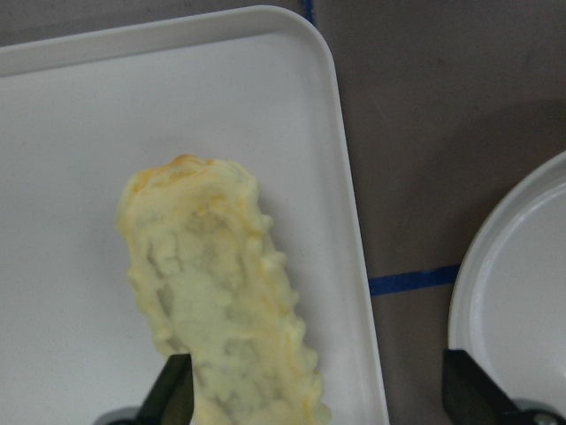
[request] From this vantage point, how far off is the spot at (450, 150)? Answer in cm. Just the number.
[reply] 21.7
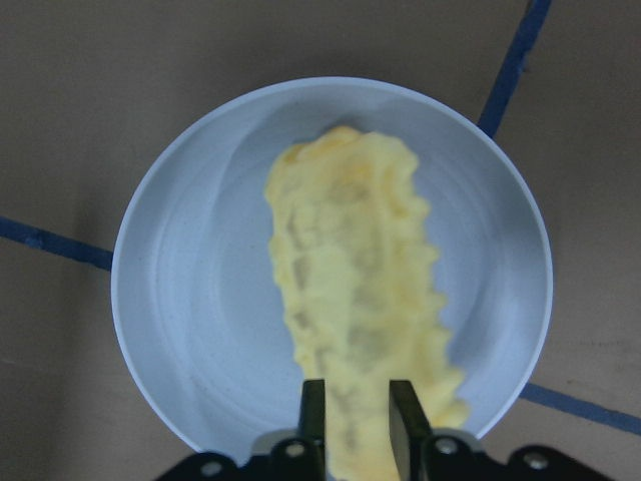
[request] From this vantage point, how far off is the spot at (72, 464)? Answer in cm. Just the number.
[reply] 26.1
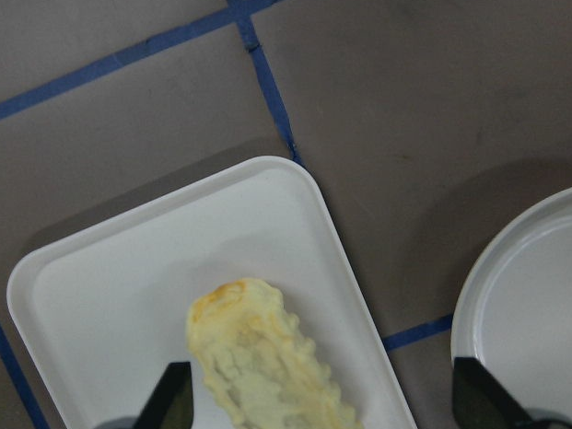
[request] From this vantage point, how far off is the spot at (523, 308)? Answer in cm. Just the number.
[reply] 27.4
